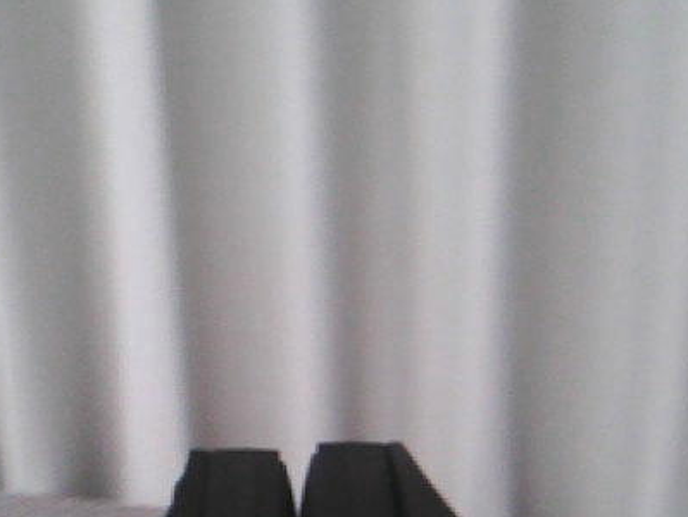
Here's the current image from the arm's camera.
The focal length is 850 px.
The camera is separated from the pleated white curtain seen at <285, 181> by 65 cm.
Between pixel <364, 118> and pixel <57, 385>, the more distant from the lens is pixel <57, 385>.
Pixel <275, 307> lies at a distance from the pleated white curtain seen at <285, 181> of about 11 cm.
